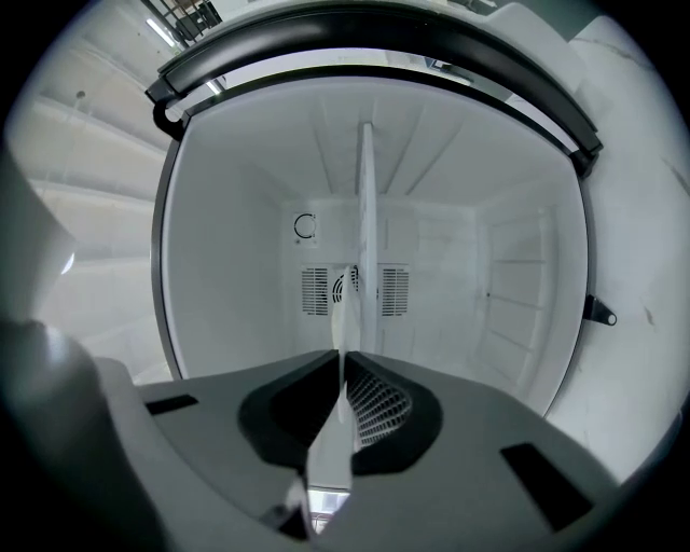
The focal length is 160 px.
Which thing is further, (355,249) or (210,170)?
(355,249)

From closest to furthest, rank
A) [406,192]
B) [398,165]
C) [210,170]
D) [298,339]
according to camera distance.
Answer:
[210,170] < [398,165] < [406,192] < [298,339]

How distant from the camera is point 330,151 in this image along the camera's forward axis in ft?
0.495

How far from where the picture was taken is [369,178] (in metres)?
0.121

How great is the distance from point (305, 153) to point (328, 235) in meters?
0.146

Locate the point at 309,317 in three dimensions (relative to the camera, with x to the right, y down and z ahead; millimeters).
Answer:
(-66, 85, 294)

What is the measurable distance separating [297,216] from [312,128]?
178 millimetres

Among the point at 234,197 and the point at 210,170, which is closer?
the point at 210,170

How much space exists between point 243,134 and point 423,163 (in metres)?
0.195

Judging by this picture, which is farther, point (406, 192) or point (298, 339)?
point (298, 339)

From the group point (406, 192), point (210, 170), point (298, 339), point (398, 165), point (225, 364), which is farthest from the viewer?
point (298, 339)

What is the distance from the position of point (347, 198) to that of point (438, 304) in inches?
10.45

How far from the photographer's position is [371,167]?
122 mm

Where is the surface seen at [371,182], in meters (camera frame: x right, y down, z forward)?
(0.021, -0.072, 0.120)

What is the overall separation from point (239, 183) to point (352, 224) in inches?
7.20

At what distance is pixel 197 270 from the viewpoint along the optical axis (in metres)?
0.118

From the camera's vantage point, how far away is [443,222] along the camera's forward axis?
28.3 cm

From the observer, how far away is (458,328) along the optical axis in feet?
0.963

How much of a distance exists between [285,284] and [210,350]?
0.174 metres

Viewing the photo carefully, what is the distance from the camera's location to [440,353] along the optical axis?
0.297 m

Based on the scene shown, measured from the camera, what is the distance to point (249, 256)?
19.8 cm

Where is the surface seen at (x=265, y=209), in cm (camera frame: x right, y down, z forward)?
(-12.3, -9.6, 22.7)

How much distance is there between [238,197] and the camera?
0.164 meters
